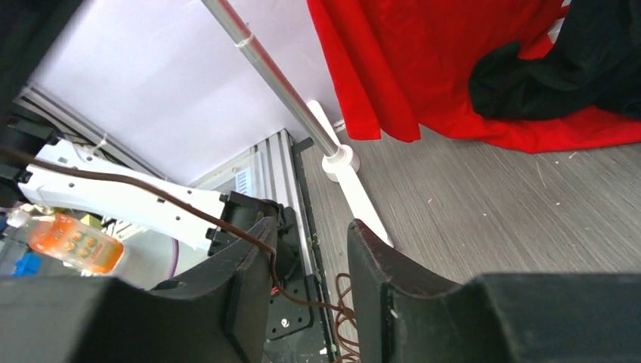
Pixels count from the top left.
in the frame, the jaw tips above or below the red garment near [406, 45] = below
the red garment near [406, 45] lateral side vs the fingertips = right
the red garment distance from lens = 34 cm
